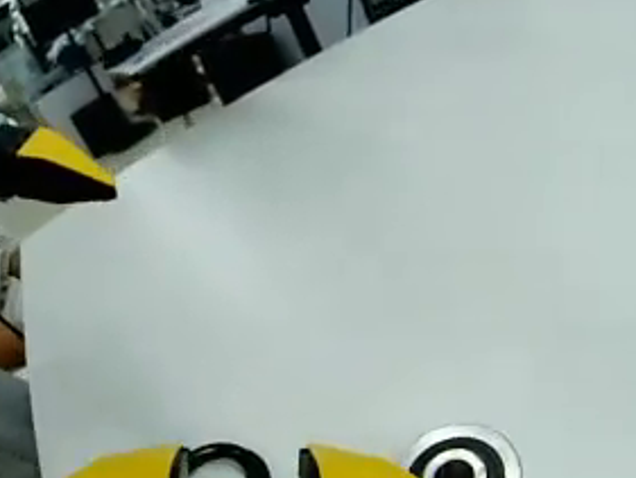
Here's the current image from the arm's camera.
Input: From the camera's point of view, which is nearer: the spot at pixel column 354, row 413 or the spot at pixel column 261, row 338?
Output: spot at pixel column 354, row 413
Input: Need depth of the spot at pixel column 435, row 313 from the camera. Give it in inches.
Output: 8.3
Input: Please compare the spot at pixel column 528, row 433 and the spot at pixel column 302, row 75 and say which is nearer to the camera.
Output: spot at pixel column 528, row 433
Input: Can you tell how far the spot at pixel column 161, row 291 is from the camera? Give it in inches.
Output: 11.7
